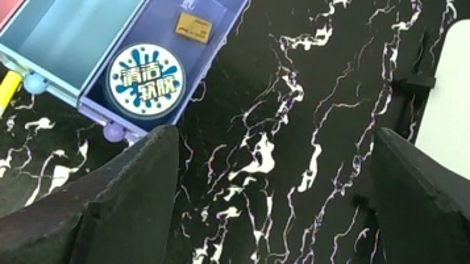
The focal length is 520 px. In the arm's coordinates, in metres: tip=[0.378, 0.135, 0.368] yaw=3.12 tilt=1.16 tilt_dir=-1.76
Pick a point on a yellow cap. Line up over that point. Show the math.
Yellow cap: at (9, 86)
Where the gripper would land: (141, 185)
Offset right in the image ≈ -0.118 m
Offset up in the image ≈ 0.083 m
Image right, in the arm's axes = (cos(yaw), sin(yaw)) = (cos(3.12), sin(3.12)) = (-1.000, 0.022)
Image up, in the arm's axes = (-sin(yaw), cos(yaw)) = (-0.022, -1.000)
Move = offset right × image right + offset up × image up = -0.118 × (-1.000, 0.022) + 0.083 × (-0.022, -1.000) = (0.116, -0.086) m
Target = tip + move = (0.378, 0.135) + (0.116, -0.086) = (0.494, 0.049) m
Length of the move = √(0.116² + (-0.086)²) = 0.144 m
Already lined up (within 0.02 m)? 0.144 ≥ 0.02, so no
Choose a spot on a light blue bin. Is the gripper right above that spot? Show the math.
Light blue bin: at (62, 33)
Where the gripper would land: (141, 185)
Offset right in the image ≈ -0.080 m
Offset up in the image ≈ 0.135 m
Image right, in the arm's axes = (cos(yaw), sin(yaw)) = (cos(3.12), sin(3.12)) = (-1.000, 0.022)
Image up, in the arm's axes = (-sin(yaw), cos(yaw)) = (-0.022, -1.000)
Move = offset right × image right + offset up × image up = -0.080 × (-1.000, 0.022) + 0.135 × (-0.022, -1.000) = (0.077, -0.137) m
Target = tip + move = (0.378, 0.135) + (0.077, -0.137) = (0.455, -0.002) m
Length of the move = √(0.077² + (-0.137)²) = 0.157 m
Lined up (within 0.02 m)? 0.157 ≥ 0.02, so no
